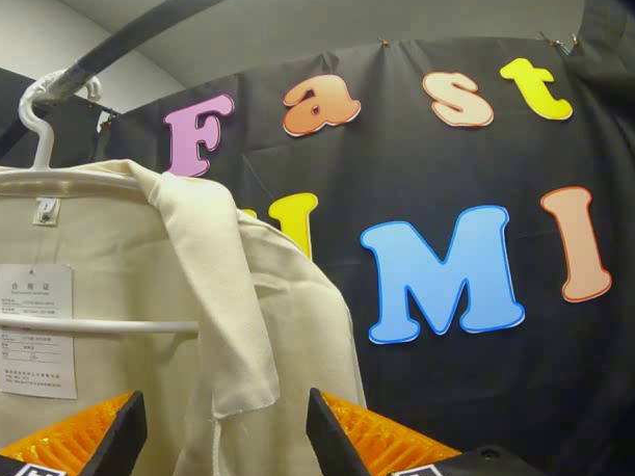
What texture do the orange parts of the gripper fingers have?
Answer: They have a ridged, shiny texture.
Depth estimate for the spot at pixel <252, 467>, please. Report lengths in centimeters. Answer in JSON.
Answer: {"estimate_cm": 14.2}
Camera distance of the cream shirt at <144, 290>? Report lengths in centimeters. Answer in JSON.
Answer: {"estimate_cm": 17.2}
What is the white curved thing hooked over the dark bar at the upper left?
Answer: A clothes hanger
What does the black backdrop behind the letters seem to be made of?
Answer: It seems to be made of fabric.
